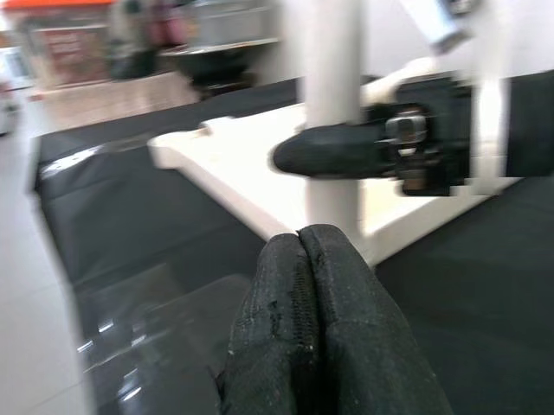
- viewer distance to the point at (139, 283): 26.9cm
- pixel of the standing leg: (332, 104)
